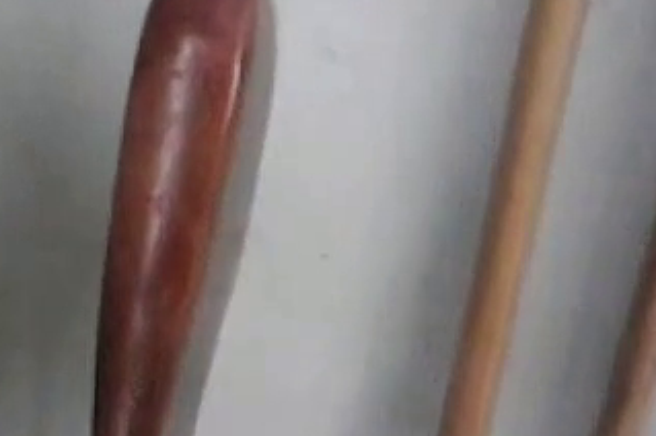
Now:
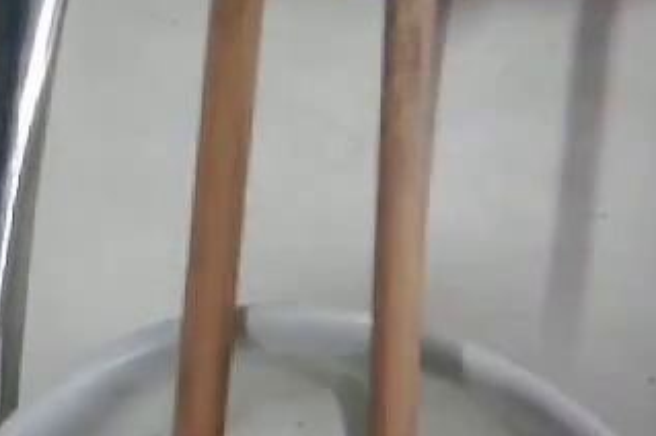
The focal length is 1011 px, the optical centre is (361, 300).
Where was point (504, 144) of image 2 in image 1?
out of view
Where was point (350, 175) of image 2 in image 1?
out of view
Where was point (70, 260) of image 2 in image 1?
out of view
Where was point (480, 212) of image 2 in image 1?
out of view
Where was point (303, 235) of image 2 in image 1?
out of view
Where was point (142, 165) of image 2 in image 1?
out of view
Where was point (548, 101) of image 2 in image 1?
out of view
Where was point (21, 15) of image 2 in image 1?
out of view
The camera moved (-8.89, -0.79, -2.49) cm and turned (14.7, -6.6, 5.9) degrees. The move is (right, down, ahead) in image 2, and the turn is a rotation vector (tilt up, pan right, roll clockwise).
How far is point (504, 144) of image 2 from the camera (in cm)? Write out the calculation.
Match in image 1: out of view, so can't triangulate
Estimated depth ≈ 18.0 cm
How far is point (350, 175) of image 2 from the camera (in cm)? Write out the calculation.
Match in image 1: out of view, so can't triangulate
Estimated depth ≈ 18.8 cm
